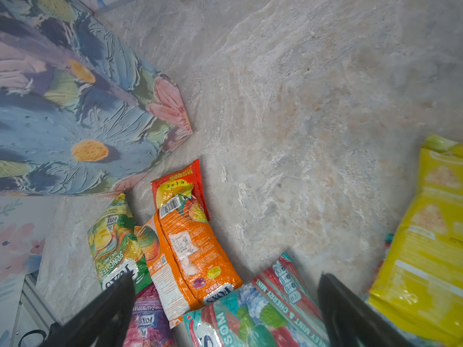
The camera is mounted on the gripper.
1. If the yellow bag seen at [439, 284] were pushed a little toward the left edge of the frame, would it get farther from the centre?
no
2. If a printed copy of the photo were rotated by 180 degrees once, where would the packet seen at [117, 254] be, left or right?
right
